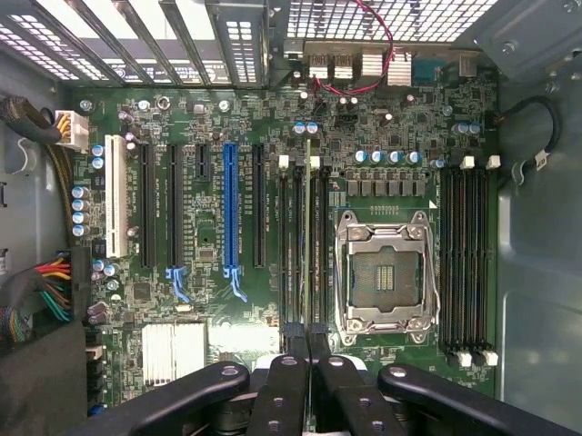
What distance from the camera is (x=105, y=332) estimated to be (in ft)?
0.87

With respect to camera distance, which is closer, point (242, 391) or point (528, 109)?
point (242, 391)

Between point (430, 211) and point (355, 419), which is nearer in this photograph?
point (355, 419)

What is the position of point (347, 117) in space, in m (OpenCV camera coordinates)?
(0.042, -0.077, 0.263)

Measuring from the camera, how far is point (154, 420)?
7.8cm

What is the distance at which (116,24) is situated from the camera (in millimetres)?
179

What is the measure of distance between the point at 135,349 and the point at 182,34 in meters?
0.22

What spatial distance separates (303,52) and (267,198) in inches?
4.18

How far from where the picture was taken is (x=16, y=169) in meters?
0.21

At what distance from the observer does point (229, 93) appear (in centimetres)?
26.7

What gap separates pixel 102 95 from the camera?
262mm

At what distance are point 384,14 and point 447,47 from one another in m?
0.07

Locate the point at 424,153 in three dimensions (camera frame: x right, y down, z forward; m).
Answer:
(0.104, -0.053, 0.277)

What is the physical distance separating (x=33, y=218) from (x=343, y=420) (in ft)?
0.78

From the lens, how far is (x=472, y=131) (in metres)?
0.27

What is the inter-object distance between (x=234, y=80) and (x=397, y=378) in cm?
22.1

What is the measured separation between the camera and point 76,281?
9.60 inches

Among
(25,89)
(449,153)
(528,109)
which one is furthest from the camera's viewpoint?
(449,153)

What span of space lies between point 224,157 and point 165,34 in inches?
3.70

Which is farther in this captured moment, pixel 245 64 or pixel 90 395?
pixel 90 395

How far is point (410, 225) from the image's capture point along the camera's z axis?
10.73 inches

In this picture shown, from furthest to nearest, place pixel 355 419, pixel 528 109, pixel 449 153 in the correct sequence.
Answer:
pixel 449 153 → pixel 528 109 → pixel 355 419

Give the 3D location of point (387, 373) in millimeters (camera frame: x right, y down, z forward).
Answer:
(28, 43, 100)
